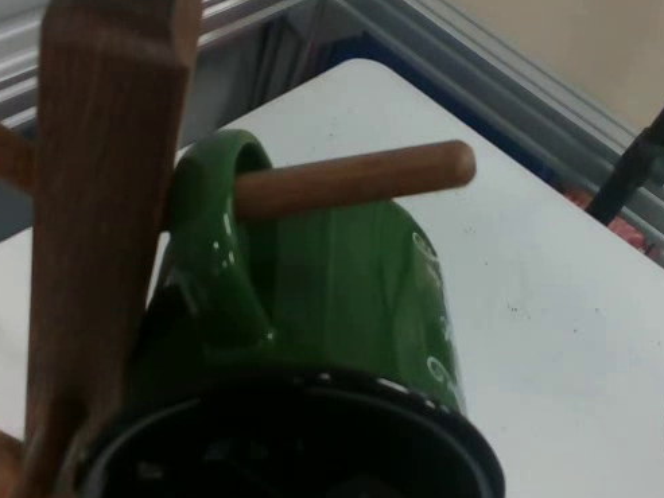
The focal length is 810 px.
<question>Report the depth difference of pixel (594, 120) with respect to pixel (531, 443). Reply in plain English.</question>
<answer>Around 35.5 cm deeper.</answer>
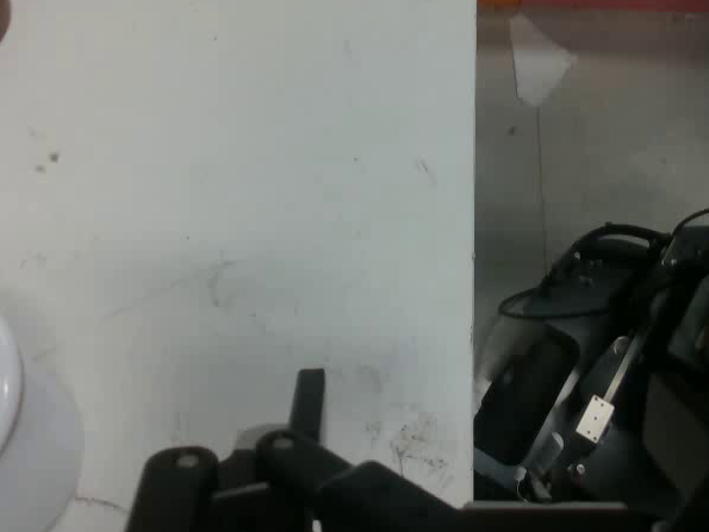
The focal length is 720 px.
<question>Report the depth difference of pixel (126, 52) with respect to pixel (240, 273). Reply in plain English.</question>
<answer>Around 8.9 cm deeper.</answer>
